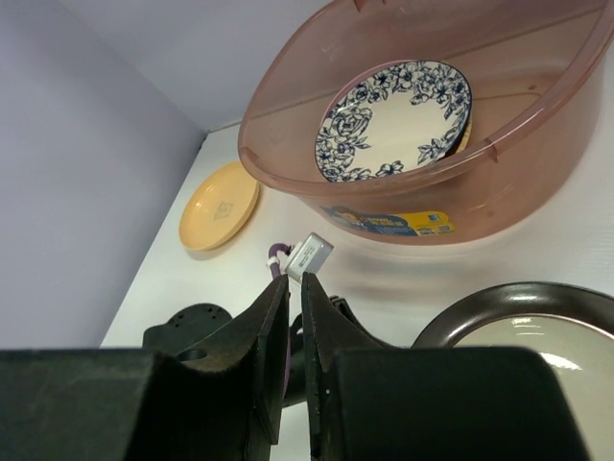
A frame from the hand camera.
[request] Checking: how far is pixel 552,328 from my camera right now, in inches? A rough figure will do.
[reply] 12 inches from the camera.
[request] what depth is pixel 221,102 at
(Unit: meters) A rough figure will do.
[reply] 0.88 meters, roughly.
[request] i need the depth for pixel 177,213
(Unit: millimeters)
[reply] Approximately 829 millimeters.
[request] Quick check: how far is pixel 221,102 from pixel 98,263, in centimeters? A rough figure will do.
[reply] It comes to 45 centimeters.
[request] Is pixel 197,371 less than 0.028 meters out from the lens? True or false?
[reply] false
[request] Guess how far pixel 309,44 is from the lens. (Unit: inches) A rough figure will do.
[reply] 22 inches from the camera.
